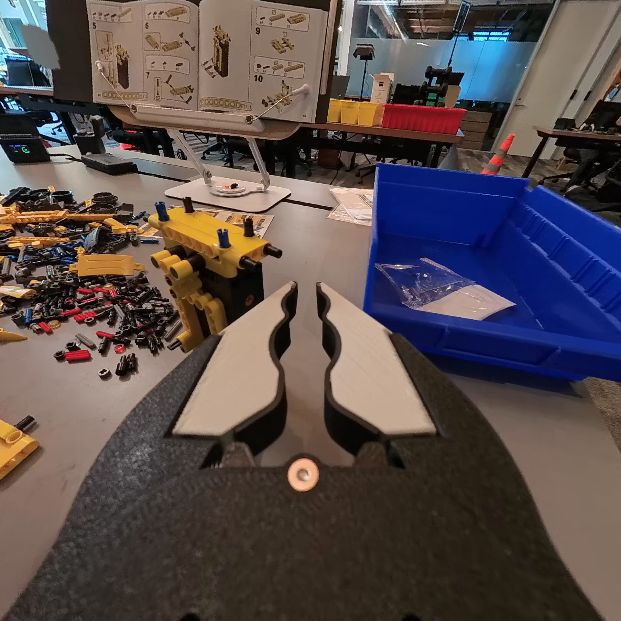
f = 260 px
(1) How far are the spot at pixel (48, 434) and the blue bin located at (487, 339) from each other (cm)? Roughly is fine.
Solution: My estimate is 31 centimetres.
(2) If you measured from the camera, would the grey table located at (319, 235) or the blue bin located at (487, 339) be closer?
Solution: The blue bin is nearer.
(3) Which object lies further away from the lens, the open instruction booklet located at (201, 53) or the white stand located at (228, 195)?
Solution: The white stand, by depth.
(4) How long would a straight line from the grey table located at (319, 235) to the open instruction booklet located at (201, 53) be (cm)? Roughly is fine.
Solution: Best guess: 30 centimetres.
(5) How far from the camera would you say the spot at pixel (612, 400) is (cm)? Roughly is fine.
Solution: Maybe 28 centimetres.
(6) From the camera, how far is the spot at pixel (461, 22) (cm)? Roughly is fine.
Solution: 484 centimetres.
